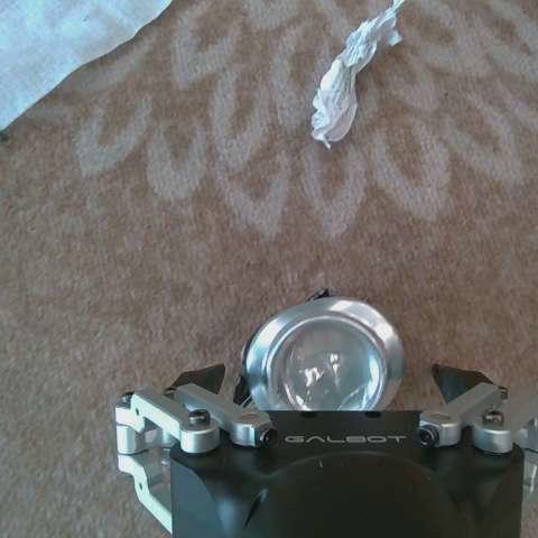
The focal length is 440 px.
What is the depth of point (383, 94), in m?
0.252
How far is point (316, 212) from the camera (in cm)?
24.0
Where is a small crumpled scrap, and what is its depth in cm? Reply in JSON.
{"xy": [349, 79], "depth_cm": 24.2}
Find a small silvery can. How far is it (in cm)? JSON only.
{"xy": [326, 361], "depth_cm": 18.9}
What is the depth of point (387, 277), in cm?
23.4
